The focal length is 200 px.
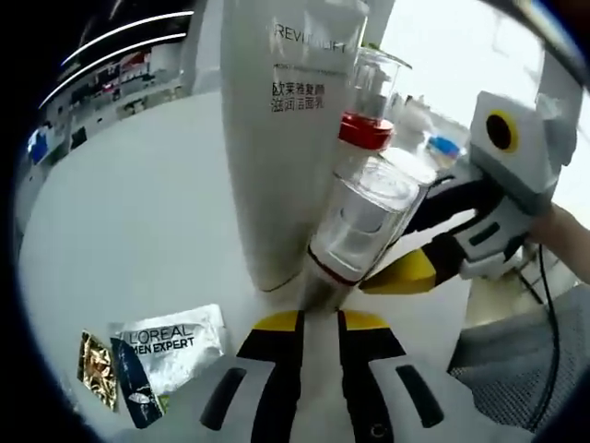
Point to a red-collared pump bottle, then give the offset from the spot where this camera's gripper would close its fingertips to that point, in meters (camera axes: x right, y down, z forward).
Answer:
[367,129], offset (0.026, -0.093, -0.048)

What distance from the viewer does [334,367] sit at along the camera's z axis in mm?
115

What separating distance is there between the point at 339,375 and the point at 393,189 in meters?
0.129

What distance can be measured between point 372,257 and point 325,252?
1.9 cm

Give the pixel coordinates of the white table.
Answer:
[138, 212]

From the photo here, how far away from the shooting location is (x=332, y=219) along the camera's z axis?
74mm

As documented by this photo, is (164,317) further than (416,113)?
No

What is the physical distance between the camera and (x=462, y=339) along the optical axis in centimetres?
13.6

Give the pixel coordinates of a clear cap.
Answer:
(356, 226)

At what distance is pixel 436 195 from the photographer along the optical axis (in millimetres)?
123

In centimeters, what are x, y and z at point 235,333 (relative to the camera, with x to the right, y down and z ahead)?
(-5.7, 7.7, 11.9)

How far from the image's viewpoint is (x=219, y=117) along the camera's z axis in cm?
41.1

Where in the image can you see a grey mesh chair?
(516, 369)

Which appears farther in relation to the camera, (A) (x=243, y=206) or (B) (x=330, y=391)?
(B) (x=330, y=391)

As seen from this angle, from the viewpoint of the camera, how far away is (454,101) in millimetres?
1341

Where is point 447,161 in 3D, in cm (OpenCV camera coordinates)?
(43.1, -21.4, 49.6)

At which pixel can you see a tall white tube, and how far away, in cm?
(290, 138), 5.4 cm

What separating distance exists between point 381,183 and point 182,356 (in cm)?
16.4

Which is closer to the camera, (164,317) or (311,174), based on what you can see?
(311,174)

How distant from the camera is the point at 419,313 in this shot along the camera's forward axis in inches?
6.14

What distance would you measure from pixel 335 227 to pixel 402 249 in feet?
0.547

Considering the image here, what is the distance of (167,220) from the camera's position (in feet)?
0.566
